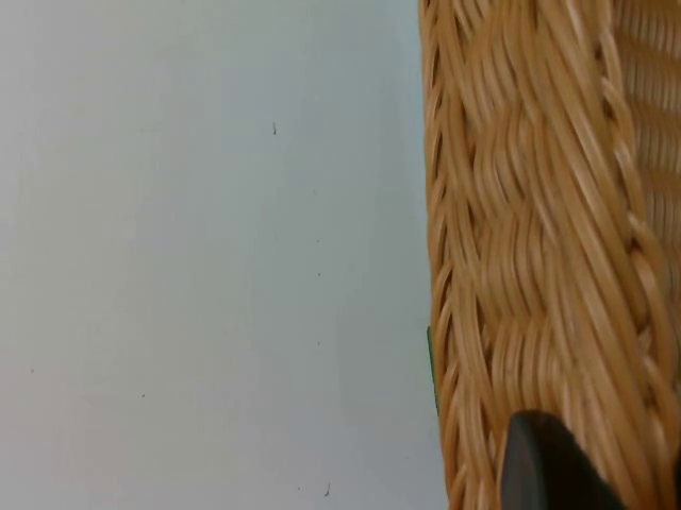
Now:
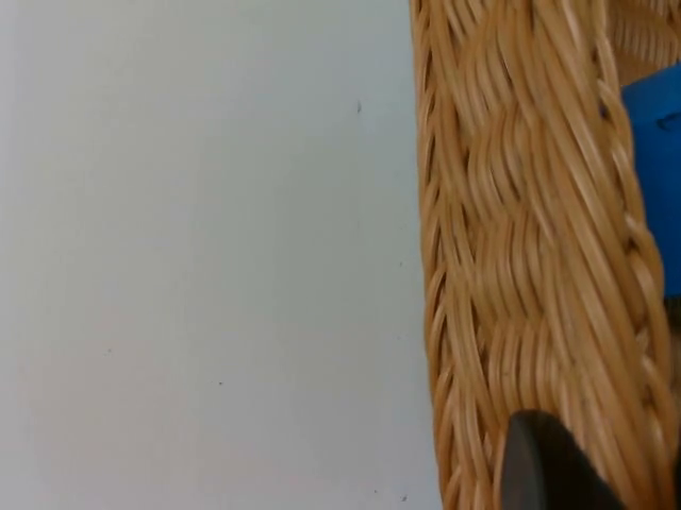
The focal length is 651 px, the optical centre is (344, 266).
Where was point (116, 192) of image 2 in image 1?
[31, 223]
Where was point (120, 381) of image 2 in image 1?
[44, 403]
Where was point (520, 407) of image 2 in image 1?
on the gripper
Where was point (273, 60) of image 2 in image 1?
[184, 88]
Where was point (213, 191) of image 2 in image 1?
[129, 216]
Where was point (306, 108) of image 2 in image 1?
[219, 132]
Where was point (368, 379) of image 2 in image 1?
[292, 384]
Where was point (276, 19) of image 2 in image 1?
[184, 50]
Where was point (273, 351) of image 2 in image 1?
[196, 364]
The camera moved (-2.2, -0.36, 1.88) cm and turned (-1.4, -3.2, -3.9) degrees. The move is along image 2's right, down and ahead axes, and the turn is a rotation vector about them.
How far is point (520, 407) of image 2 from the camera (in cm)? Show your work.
Same point in image 1: it moves with the camera, so can't triangulate
Depth: about 11.7 cm
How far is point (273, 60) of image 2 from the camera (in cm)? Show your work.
Same point in image 1: (184, 88)
Lens distortion: small
Corrected for the turn = (184, 88) rotated by (1.4, 3.2, 3.9) degrees = (234, 64)
Parallax in x = 234 - 273 = -39 px
Pixels from centre = 234 - 344 = -110 px
Depth = (focal length * move right - pixels from centre * move ahead) / parallax = (651 * (-2.2) - (-110) * 1.88) / (-39) = (-1432.2 - (-206.8)) / (-39) = -1225.4 / (-39) = 31.4 cm
